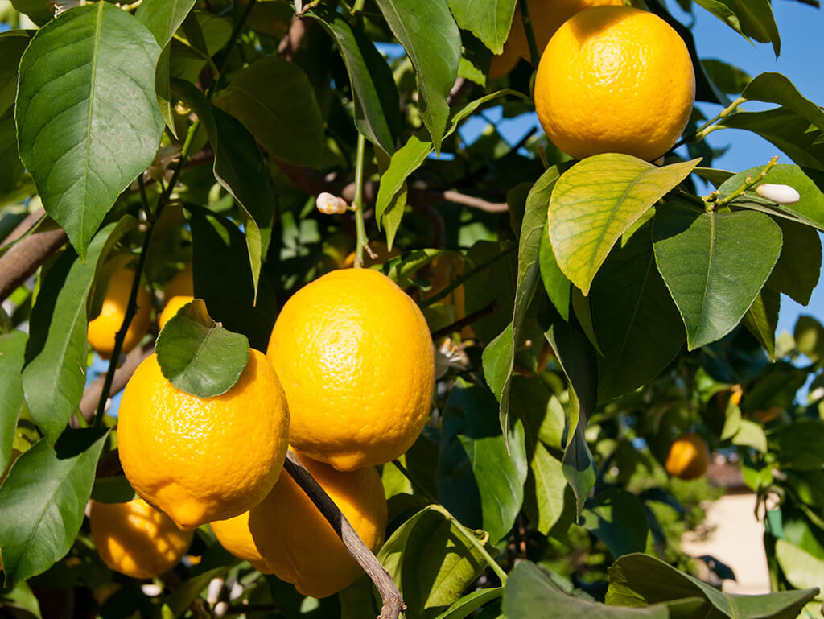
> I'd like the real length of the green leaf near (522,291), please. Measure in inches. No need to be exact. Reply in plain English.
Along its longest axis, the green leaf near (522,291) measures 4 inches.
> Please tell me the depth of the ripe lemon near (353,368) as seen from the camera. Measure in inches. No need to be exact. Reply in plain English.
The camera is separated from the ripe lemon near (353,368) by 19 inches.
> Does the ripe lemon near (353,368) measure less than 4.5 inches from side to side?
yep
